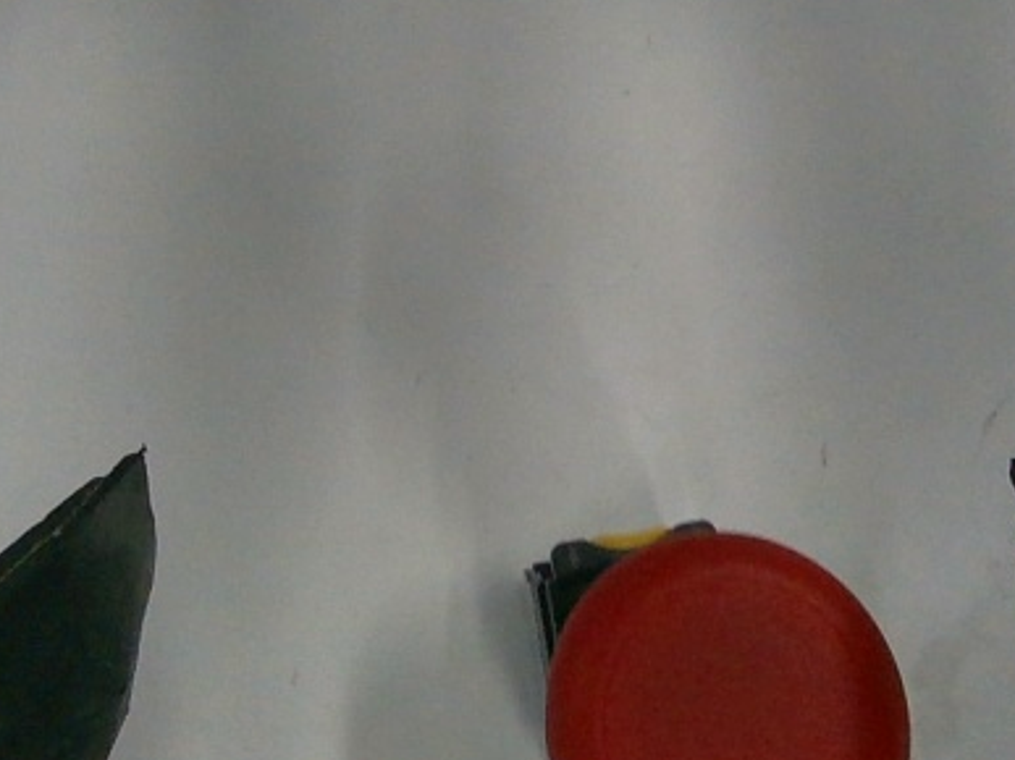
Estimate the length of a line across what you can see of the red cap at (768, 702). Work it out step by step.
Real size ~ 3.7 cm
Opposite edges: (547, 727), (904, 687)
Size in the image = sqrt((904 - 547)**2 + (727 - 687)**2) = 359 px
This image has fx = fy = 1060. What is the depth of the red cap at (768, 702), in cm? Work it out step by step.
Depth = focal length * real size / size in the image = 1060 * 3.7 / 359 = 10.9 cm
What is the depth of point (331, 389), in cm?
19.0
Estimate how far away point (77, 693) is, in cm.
8.7
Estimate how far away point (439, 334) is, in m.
0.193
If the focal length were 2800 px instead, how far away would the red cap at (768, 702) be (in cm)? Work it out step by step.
Depth = focal length * real size / size in the image = 2800 * 3.7 / 359 = 28.9 cm
